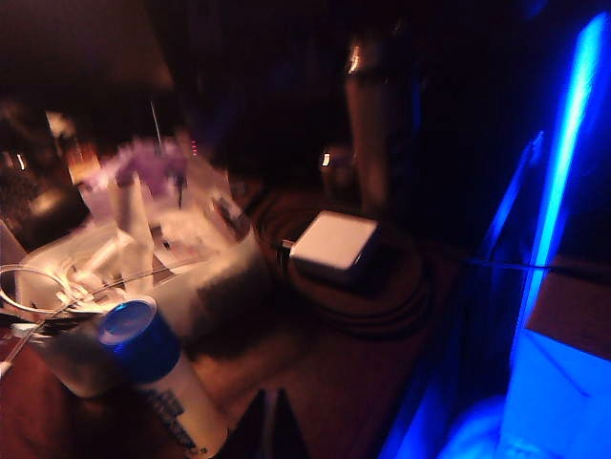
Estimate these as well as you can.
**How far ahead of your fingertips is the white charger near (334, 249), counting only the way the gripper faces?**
Roughly 0.33m.

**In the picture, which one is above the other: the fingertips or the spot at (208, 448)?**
The fingertips.

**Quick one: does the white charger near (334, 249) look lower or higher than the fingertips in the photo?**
Higher.

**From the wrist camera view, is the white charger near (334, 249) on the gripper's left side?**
no

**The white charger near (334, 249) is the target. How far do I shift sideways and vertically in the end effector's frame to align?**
0.03m right, then 0.18m down.

